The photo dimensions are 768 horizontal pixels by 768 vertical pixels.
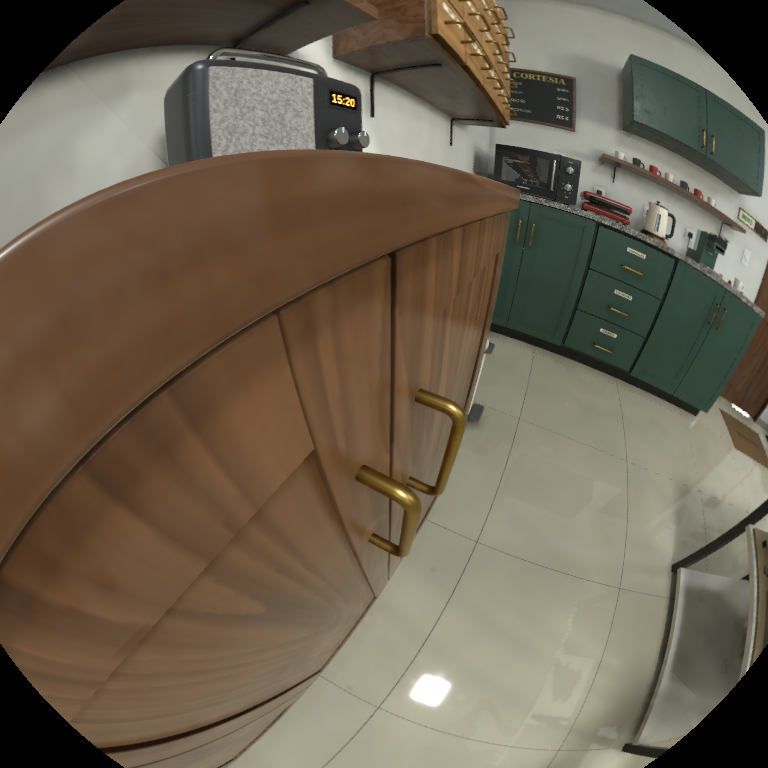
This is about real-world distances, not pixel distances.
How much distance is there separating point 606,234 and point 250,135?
1505 mm

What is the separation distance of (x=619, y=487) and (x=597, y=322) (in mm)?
878

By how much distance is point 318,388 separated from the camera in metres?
0.09

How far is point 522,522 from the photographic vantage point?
2.562ft

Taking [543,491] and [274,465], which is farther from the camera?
[543,491]

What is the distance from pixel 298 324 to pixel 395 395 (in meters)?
0.09

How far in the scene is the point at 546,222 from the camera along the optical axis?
106.7 centimetres

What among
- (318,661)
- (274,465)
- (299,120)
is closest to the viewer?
(274,465)

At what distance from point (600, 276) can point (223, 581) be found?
164.8 cm

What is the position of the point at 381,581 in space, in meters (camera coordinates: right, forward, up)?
(-0.005, 0.454, -0.388)

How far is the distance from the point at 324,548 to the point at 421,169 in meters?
0.20

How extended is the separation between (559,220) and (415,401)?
1438 millimetres

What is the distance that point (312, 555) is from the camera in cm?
13.9

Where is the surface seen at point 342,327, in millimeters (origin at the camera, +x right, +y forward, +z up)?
(-13, 88, 18)

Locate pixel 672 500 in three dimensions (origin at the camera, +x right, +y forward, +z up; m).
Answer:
(1.313, 0.696, -0.530)

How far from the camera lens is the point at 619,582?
534mm

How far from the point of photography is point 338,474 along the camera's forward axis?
0.400 ft

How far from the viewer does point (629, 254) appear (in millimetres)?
891

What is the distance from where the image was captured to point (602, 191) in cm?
109.6

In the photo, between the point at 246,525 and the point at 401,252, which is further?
the point at 401,252

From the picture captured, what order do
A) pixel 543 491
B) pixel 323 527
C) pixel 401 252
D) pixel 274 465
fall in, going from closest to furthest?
pixel 274 465 → pixel 401 252 → pixel 323 527 → pixel 543 491

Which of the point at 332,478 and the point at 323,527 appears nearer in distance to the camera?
the point at 332,478

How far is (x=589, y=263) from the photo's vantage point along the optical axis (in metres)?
1.09
